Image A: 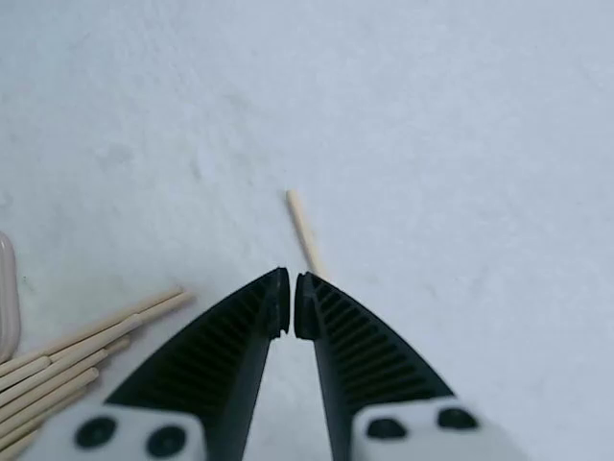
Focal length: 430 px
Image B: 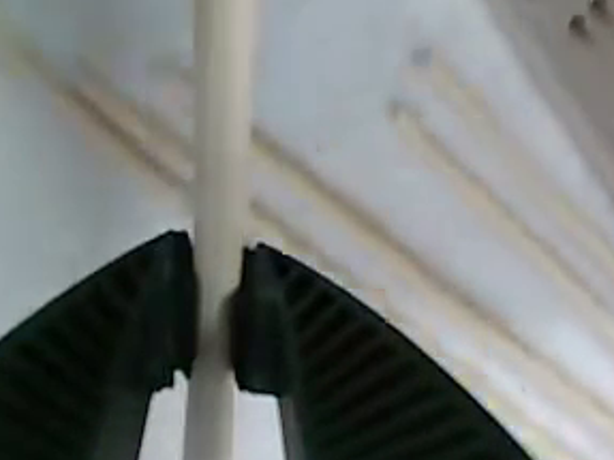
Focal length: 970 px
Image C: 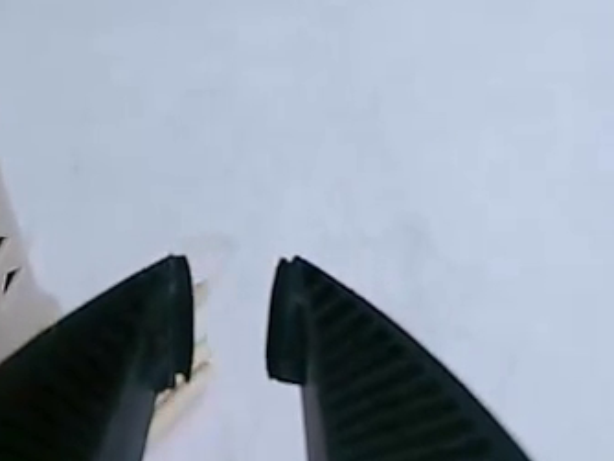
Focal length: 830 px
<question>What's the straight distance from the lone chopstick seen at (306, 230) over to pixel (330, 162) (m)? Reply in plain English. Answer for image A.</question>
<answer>Going straight from the lone chopstick seen at (306, 230) to pixel (330, 162) covers 0.036 meters.</answer>
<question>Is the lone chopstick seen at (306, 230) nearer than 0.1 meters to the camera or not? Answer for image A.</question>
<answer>No</answer>
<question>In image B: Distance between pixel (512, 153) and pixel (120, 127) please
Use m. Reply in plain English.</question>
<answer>The distance from pixel (512, 153) to pixel (120, 127) is 0.106 meters.</answer>
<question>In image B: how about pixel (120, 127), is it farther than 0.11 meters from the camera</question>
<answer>Yes</answer>
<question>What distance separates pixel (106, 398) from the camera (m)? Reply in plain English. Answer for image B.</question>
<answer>The camera sees pixel (106, 398) at a depth of 0.104 meters.</answer>
